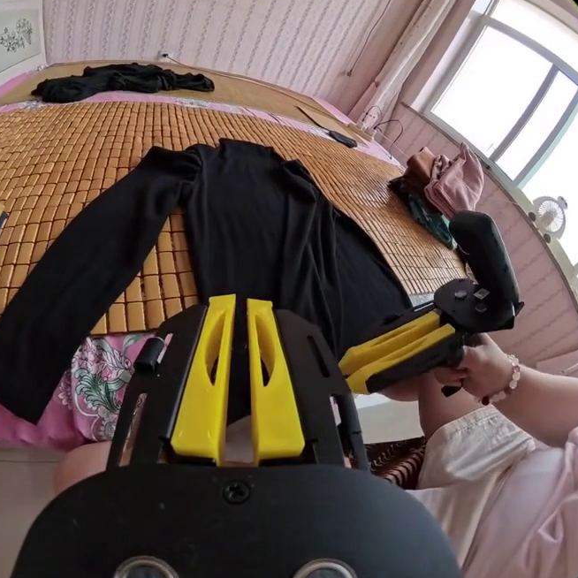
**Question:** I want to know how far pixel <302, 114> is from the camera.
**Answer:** Close to 122.7cm.

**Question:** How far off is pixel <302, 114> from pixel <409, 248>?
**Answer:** Straight line: 102.6cm.

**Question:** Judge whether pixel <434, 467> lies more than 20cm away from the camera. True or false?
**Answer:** true

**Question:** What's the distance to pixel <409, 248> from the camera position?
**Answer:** Around 73.6cm.

